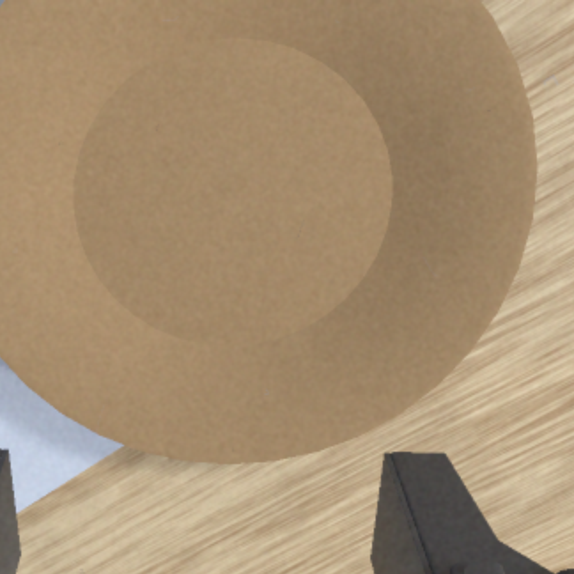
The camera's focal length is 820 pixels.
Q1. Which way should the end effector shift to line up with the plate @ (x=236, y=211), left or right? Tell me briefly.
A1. Right, no doubt.

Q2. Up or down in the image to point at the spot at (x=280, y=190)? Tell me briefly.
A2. Move up in the image.

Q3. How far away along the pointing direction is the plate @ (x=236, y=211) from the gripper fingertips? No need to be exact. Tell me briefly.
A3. Approx. 144 mm.

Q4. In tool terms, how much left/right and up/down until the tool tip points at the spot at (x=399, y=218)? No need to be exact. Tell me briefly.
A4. Approximately 66 mm to the right and 2 mm up.

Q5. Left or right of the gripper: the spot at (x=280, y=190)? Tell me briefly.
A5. From what I can see, right.

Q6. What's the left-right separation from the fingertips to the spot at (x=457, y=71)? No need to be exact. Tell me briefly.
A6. Approximately 75 mm to the right.

